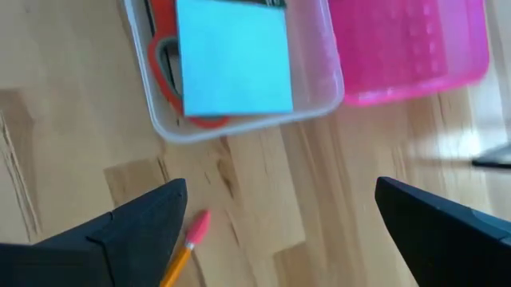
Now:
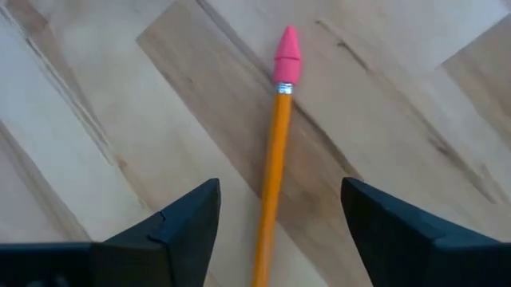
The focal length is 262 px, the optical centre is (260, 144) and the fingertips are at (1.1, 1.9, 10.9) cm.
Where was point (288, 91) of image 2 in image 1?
[191, 247]
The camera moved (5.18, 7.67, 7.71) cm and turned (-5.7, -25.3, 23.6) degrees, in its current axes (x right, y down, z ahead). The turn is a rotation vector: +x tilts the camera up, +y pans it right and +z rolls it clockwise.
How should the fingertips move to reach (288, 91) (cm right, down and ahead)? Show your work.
Match in image 1: (191, 247)
Lens distortion: small
Without the rotation = (191, 247) rotated by (5.7, 25.3, -23.6) degrees = (347, 214)
Parallax in y = 214 − 91 = 123 px
Pixels from centre = 214 − 144 = 70 px
Depth = (focal length × move down − pixels from centre × move ahead) ÷ parallax = (262 × 7.67 − 70 × 7.71) ÷ 123 = (2009.54 − 539.7) ÷ 123 = 1469.84 ÷ 123 = 11.9 cm
Right of the camera = (x − centre x) × depth ÷ focal length = (288 − 260) × 11.9 ÷ 262 = 1.3 cm
Down from the camera = (y − centre y) × depth ÷ focal length = (91 − 144) × 11.9 ÷ 262 = -2.4 cm
Offset = (right, down, depth) − fingertips = (1.3, -2.4, 11.9) − (1.1, 1.9, 10.9) = (0.2, -4.3, 1.0) cm
Would closing now pinch that exact spot? no
